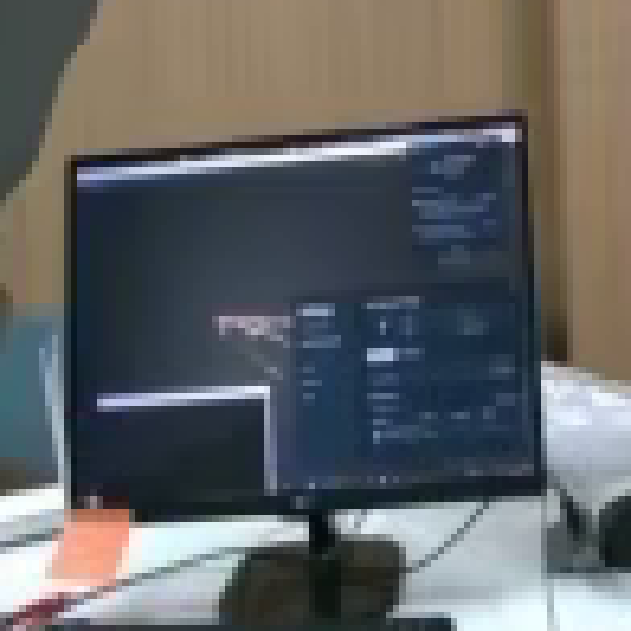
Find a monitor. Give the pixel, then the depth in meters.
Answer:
(305, 325), 1.036 meters

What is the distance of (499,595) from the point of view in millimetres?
996

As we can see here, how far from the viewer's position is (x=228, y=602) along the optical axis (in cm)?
103.7

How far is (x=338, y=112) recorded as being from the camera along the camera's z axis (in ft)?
8.950

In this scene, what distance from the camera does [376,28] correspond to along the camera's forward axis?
8.804 ft

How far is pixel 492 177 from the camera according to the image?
3.270 ft

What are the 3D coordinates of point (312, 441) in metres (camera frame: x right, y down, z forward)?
(0.000, 0.106, 1.033)

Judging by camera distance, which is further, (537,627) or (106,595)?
(106,595)

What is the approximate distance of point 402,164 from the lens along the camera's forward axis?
101.7 centimetres

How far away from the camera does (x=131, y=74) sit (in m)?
2.765

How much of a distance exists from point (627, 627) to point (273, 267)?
0.489 m

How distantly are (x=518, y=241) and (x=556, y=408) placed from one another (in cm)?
16.5

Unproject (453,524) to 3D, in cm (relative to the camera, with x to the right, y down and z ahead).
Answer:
(18.6, 20.8, 118.1)

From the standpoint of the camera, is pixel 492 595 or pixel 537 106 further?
pixel 537 106

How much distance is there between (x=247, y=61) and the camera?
8.957ft

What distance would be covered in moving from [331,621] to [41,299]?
209.7 cm

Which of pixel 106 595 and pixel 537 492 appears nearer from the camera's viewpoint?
pixel 537 492

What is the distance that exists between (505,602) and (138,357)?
46.9 centimetres
